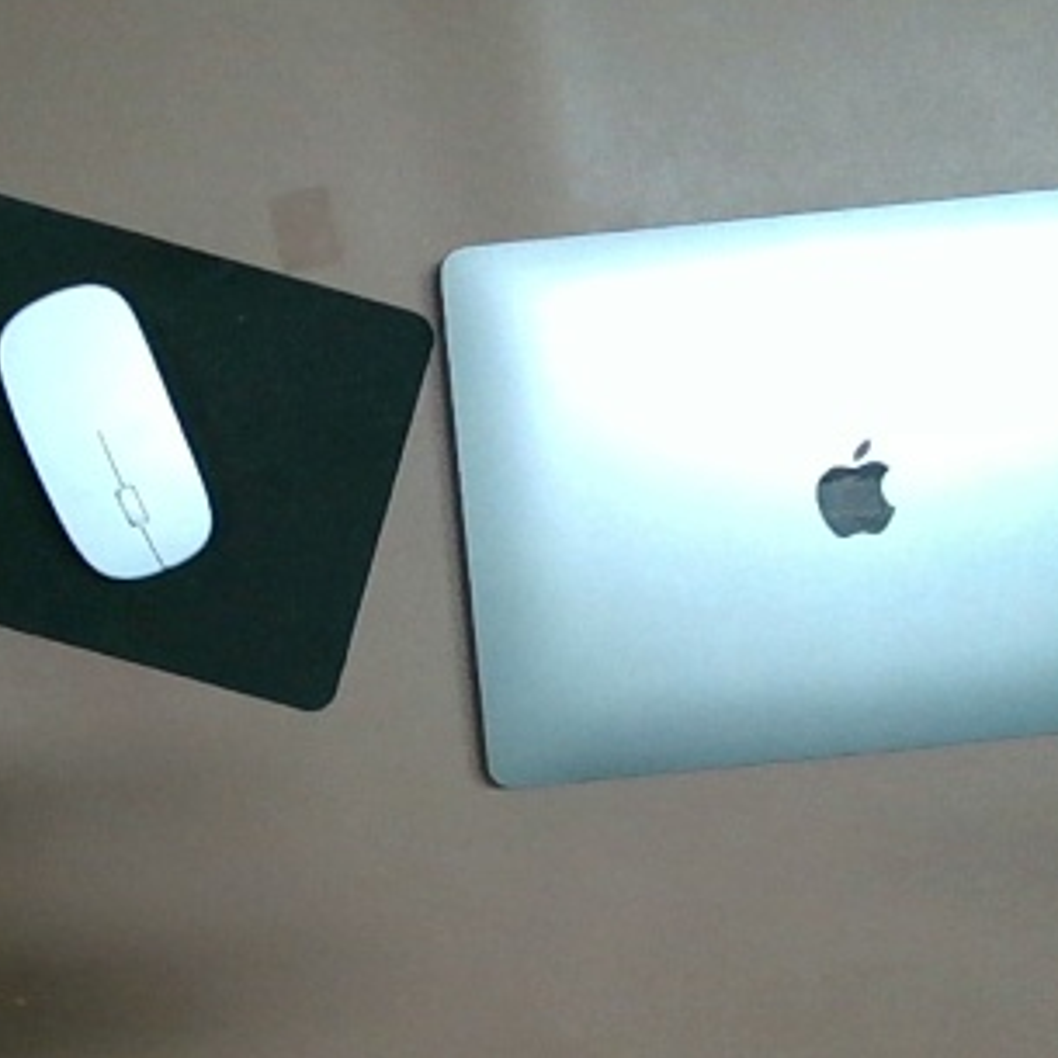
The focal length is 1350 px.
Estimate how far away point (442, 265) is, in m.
0.516
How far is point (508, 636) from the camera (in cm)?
53.3
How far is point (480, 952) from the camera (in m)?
0.559
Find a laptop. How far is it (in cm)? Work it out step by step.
Location: (862, 476)
Endpoints: (830, 214), (882, 750)
Apparent span = sqrt((882 - 830)**2 + (750 - 214)**2) = 539 px
Physical span ~ 21.0 cm
Depth = focal length * physical span / apparent span = 1350 * 21.0 / 539 = 52.6 cm
